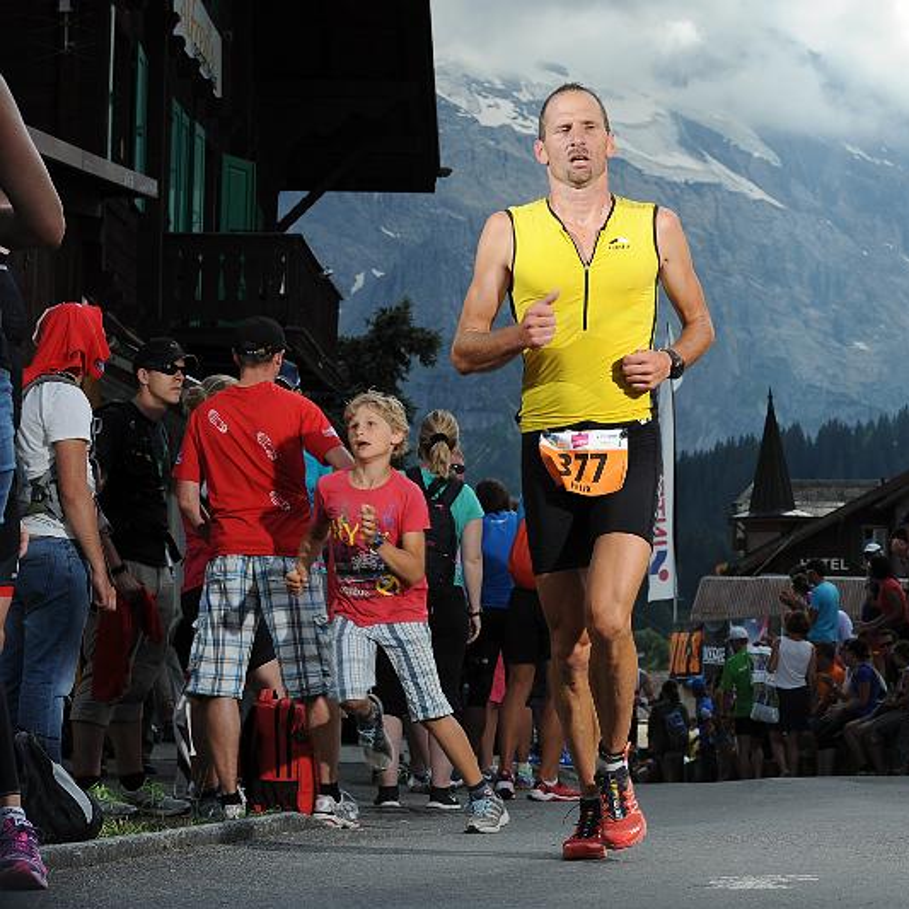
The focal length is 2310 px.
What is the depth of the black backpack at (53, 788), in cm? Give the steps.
Edge pixels: (19, 732), (80, 841)
Physical span ≈ 38.8 cm
Span in pixels = √((80 − 19)² + (841 − 732)²) = 125 px
Depth = focal length × physical span ÷ span in pixels = 2310 × 38.8 ÷ 125 = 717.0 cm
